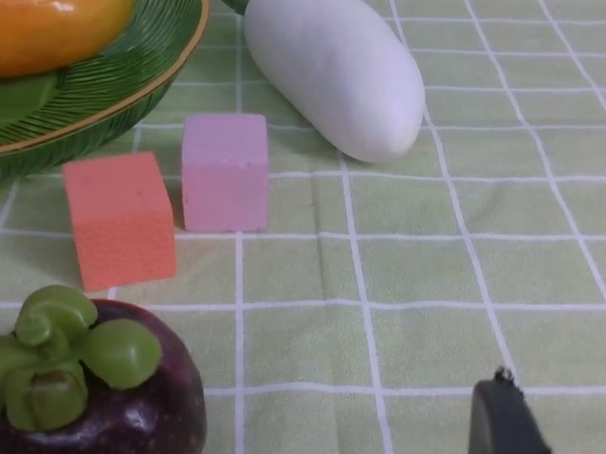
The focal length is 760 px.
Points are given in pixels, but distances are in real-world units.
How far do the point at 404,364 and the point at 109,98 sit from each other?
0.202 metres

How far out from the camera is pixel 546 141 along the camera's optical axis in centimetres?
37.4

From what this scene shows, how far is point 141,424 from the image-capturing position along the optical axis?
0.631ft

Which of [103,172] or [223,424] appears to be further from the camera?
[103,172]

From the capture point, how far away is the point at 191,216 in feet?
1.010

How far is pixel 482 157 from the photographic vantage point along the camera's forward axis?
362mm

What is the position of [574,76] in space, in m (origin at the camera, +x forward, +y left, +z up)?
(0.422, -0.147, 0.081)

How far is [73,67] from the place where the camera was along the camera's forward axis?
39.4 centimetres

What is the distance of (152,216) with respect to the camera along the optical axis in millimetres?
271

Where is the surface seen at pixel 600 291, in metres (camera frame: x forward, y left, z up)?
(0.302, -0.116, -0.025)

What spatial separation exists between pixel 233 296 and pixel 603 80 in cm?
25.3

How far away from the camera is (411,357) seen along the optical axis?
271 millimetres

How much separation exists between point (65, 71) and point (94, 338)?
0.775 feet

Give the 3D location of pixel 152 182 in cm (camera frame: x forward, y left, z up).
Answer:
(28.0, 5.5, 1.6)

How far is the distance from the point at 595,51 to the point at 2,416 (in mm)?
380

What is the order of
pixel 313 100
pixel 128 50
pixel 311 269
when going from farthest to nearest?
pixel 128 50, pixel 313 100, pixel 311 269

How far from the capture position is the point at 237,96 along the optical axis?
1.273 feet

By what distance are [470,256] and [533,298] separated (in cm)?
3.0

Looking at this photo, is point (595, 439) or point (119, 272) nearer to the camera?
point (595, 439)

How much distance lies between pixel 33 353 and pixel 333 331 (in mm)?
119

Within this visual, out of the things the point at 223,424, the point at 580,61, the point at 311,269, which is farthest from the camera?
the point at 580,61

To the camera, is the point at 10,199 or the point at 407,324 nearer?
the point at 407,324

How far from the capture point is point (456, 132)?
0.376 meters
